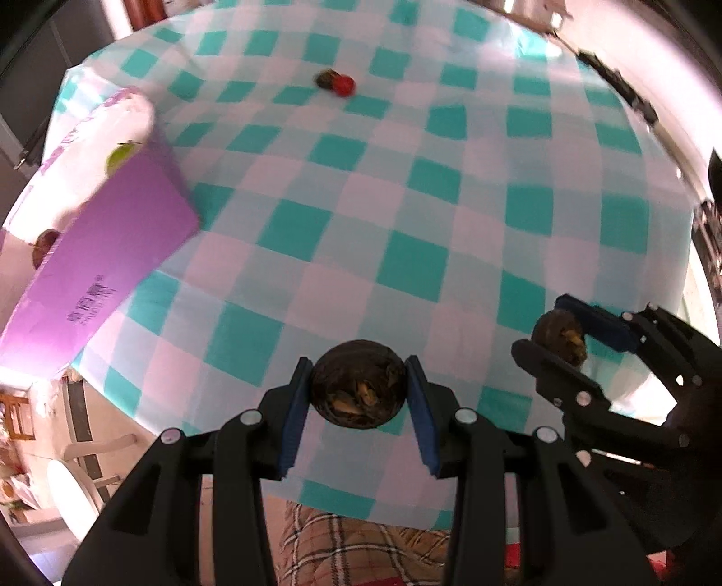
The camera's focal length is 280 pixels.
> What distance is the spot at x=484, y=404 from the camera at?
approx. 19 centimeters
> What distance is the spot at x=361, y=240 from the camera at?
approx. 24 centimeters
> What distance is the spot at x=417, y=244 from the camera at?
approx. 24 centimeters
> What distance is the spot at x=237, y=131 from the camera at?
approx. 29 centimeters
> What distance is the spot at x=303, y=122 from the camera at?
approx. 30 centimeters
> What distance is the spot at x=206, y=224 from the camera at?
approx. 24 centimeters
